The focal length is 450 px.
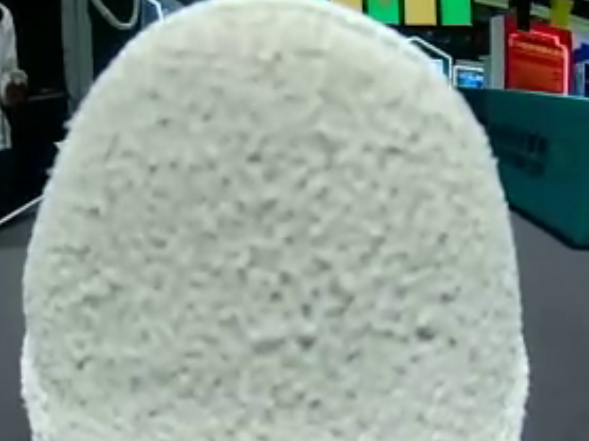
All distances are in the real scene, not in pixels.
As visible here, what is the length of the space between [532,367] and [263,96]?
0.687ft

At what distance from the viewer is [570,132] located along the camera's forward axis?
0.373 metres

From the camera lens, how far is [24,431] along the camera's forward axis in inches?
5.78

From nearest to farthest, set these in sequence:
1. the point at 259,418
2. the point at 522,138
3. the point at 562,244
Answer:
1. the point at 259,418
2. the point at 562,244
3. the point at 522,138

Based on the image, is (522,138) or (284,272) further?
(522,138)

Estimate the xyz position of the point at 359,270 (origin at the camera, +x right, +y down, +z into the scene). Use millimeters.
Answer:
(7, 5, 47)

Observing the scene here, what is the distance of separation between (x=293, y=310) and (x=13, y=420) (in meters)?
0.177

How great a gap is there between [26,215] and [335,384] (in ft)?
1.858

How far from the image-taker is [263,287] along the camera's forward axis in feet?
0.150

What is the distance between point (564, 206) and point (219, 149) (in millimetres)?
439

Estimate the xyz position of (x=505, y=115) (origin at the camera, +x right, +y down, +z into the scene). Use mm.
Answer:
(260, -138, 508)

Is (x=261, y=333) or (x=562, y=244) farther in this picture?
(x=562, y=244)

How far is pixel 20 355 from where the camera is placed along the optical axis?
0.664 feet

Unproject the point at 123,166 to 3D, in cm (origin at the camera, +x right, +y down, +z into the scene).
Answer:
(-1.9, -0.6, 4.8)

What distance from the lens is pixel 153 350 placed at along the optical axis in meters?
0.046

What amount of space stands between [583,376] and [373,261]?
207mm

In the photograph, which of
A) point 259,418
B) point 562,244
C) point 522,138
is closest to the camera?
point 259,418

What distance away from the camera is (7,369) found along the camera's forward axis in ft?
0.616

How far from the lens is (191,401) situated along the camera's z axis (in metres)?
0.045

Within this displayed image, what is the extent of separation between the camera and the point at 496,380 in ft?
0.161

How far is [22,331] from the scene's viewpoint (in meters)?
0.226

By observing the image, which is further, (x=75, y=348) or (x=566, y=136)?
(x=566, y=136)

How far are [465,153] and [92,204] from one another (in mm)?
44
